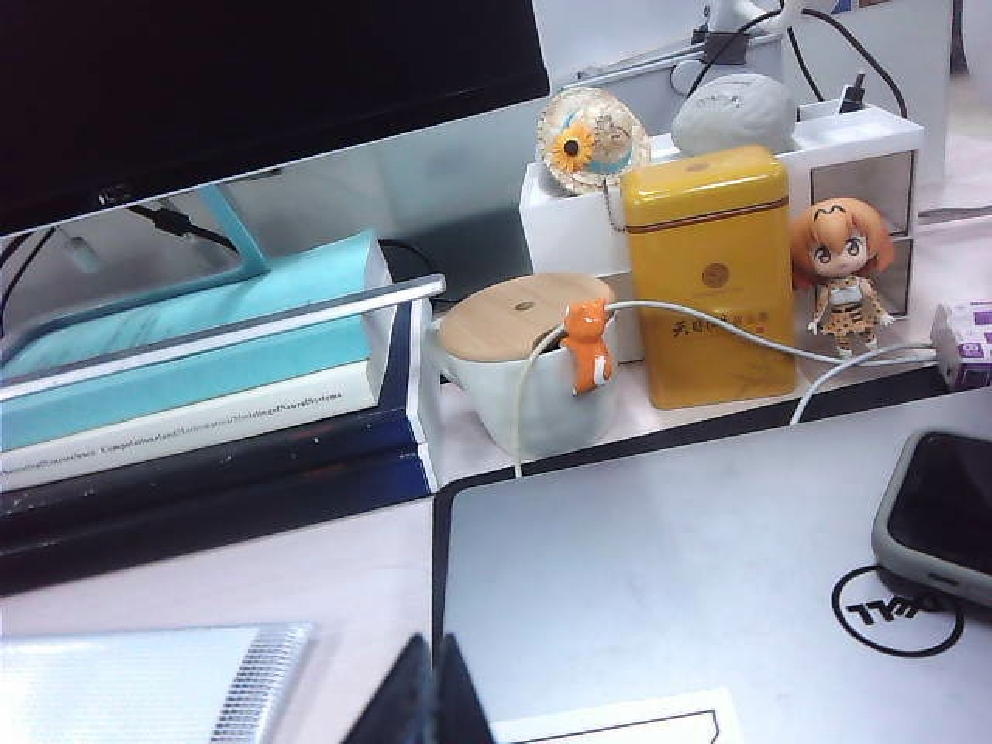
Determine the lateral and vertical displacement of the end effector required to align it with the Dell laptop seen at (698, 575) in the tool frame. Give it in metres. The alignment correction needed for the Dell laptop seen at (698, 575) in the gripper's own frame is 0.081 m right and 0.130 m down.
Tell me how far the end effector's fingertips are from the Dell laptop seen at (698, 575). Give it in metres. The Euclidean distance from the gripper fingertips to the Dell laptop seen at (698, 575) is 0.202 m.
